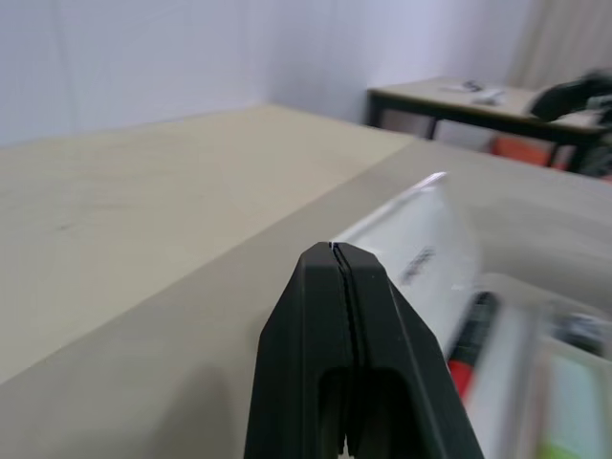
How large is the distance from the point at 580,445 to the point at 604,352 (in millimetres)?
97

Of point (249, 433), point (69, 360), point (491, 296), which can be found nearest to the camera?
point (249, 433)

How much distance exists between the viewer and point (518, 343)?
0.801 ft

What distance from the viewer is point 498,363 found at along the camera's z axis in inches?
8.91

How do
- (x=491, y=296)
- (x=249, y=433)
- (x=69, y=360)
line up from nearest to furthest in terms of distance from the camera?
(x=249, y=433) < (x=69, y=360) < (x=491, y=296)

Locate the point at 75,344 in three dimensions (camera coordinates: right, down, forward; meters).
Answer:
(-0.130, 0.064, 0.210)

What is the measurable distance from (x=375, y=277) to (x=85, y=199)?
387 mm

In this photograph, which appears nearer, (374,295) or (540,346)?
(374,295)

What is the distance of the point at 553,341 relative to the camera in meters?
0.251

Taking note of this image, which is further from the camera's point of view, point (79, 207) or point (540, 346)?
point (79, 207)

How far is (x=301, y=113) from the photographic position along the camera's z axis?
2.890ft

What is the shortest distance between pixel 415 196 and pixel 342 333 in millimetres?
159

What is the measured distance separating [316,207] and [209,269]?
0.541 ft

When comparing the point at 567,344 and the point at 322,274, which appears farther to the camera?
the point at 567,344

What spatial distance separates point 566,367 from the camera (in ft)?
0.756

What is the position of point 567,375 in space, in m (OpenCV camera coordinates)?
(0.160, 0.088, 0.225)

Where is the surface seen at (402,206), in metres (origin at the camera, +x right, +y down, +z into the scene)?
(0.051, -0.013, 0.197)

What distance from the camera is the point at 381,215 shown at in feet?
0.605

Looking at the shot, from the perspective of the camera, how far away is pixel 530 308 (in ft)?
0.924

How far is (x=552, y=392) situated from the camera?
0.212 meters

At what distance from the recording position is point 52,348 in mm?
206

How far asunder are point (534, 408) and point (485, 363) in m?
0.033

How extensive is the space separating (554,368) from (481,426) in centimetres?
7.9
